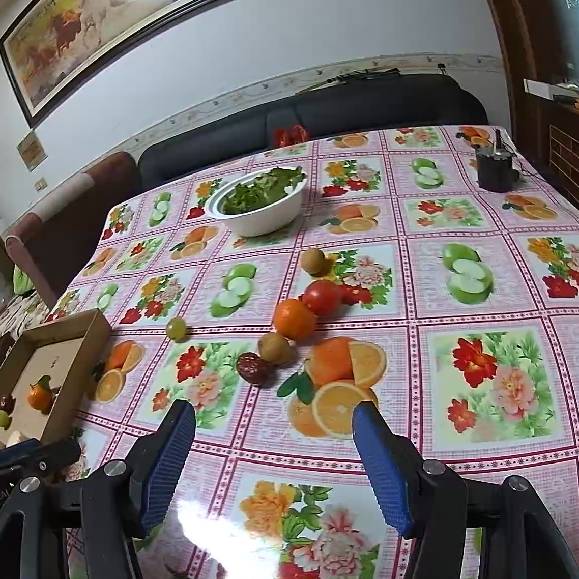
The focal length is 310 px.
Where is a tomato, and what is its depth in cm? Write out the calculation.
Position in the image: (321, 297)
Edge pixels: (310, 284), (336, 308)
Size in the image = √((336 - 310)² + (308 - 284)²) = 35 px
Actual size ≈ 3.0 cm
Depth = focal length × actual size / size in the image = 310 × 3.0 / 35 = 26.6 cm
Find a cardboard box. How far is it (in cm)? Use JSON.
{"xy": [64, 350], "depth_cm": 38.1}
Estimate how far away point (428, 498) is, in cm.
6.4
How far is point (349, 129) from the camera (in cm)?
118.3
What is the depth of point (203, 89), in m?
1.363
